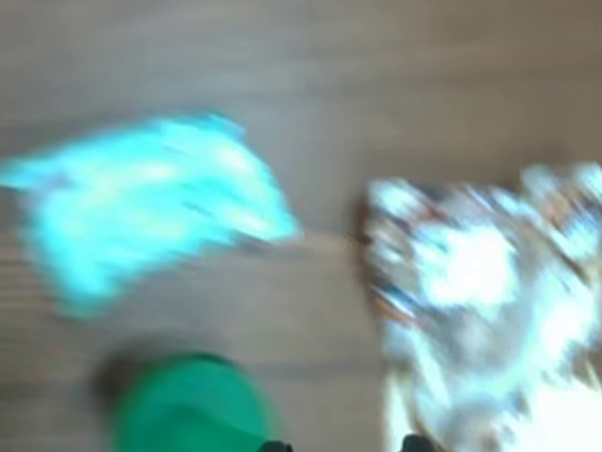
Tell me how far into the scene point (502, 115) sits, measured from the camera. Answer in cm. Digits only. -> 43.6
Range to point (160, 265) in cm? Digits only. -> 37.4
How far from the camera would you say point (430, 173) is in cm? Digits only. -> 42.1
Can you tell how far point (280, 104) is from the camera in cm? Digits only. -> 39.4
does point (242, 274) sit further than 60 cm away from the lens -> no
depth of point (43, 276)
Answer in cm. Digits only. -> 35.7
